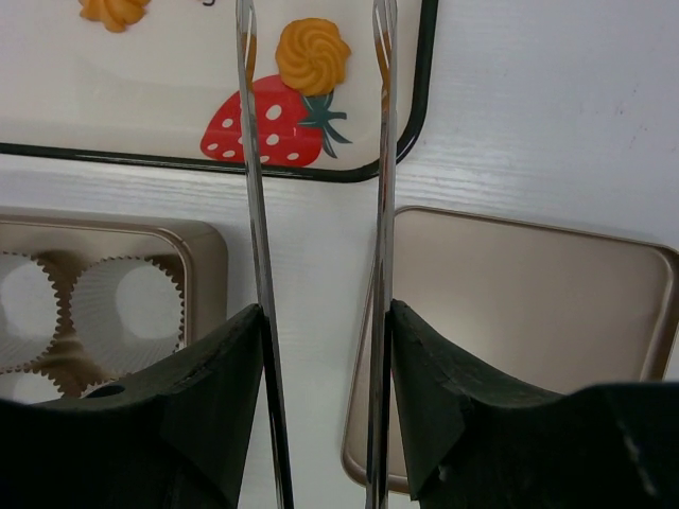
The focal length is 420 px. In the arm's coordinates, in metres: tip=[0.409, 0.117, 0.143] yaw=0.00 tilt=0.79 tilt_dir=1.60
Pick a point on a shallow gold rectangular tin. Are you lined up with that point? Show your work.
Shallow gold rectangular tin: at (567, 310)
Going straight down, the gripper lands at: (339, 273)
Offset right in the image ~ 0.140 m
Offset up in the image ~ -0.024 m
Image right, in the arm's axes = (cos(yaw), sin(yaw)) = (cos(0.00), sin(0.00)) = (1.000, 0.000)
Image up, in the arm's axes = (-sin(yaw), cos(yaw)) = (0.000, 1.000)
Move = offset right * image right + offset up * image up = 0.140 * (1.000, 0.000) + (-0.024) * (0.000, 1.000) = (0.140, -0.024) m
Target = tip + move = (0.409, 0.117) + (0.140, -0.024) = (0.549, 0.093) m
Length of the move = sqrt(0.140**2 + (-0.024)**2) = 0.142 m
Lined up (within 0.02 m)? 0.142 >= 0.02, so no
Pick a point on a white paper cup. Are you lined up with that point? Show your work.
White paper cup: at (32, 310)
Going straight down, the gripper lands at: (339, 273)
Offset right in the image ~ -0.200 m
Offset up in the image ~ -0.022 m
Image right, in the arm's axes = (cos(yaw), sin(yaw)) = (cos(0.00), sin(0.00)) = (1.000, 0.000)
Image up, in the arm's axes = (-sin(yaw), cos(yaw)) = (0.000, 1.000)
Move = offset right * image right + offset up * image up = -0.200 * (1.000, 0.000) + (-0.022) * (0.000, 1.000) = (-0.200, -0.022) m
Target = tip + move = (0.409, 0.117) + (-0.200, -0.022) = (0.209, 0.095) m
Length of the move = sqrt((-0.200)**2 + (-0.022)**2) = 0.201 m
Lined up (within 0.02 m)? 0.201 >= 0.02, so no
